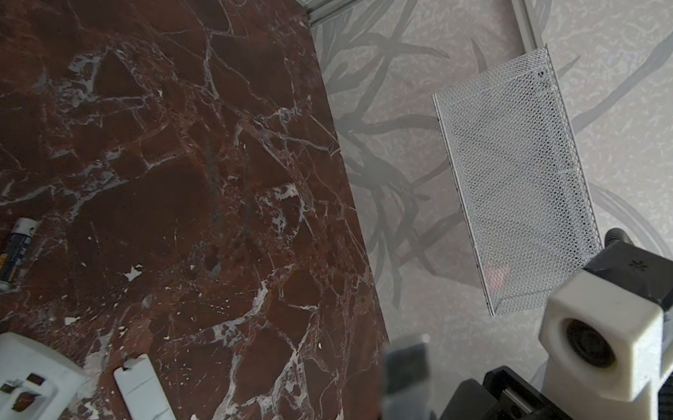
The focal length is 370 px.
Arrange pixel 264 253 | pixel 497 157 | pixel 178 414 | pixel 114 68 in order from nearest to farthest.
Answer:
1. pixel 178 414
2. pixel 114 68
3. pixel 264 253
4. pixel 497 157

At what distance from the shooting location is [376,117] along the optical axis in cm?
73.1

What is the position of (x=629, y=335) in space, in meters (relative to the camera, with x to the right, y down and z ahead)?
(0.088, 0.035, 0.095)

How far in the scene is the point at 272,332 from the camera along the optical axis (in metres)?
0.425

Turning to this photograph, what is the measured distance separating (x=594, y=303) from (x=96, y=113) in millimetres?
367

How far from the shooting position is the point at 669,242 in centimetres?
48.8

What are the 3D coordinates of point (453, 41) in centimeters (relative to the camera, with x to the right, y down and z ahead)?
(21.7, -28.8, 65.1)

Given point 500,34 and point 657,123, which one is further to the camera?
point 500,34

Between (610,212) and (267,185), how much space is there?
534 millimetres

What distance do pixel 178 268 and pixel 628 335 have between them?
0.342 metres

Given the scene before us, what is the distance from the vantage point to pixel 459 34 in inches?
25.40

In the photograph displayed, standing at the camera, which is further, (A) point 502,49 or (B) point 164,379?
(A) point 502,49

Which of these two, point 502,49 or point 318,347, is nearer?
point 318,347

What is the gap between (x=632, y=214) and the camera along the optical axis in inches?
20.19

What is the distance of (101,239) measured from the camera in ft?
1.027

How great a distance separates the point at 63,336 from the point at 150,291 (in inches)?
2.45

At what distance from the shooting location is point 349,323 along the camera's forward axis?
0.556 meters

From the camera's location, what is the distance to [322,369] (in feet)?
1.566

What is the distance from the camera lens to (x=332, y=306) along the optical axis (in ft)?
1.745

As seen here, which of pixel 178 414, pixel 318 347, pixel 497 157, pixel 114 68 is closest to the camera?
pixel 178 414

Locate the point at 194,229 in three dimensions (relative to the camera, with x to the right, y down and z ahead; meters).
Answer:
(-0.128, 0.018, 0.381)

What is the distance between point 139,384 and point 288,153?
1.058 feet

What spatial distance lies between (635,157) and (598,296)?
571 millimetres
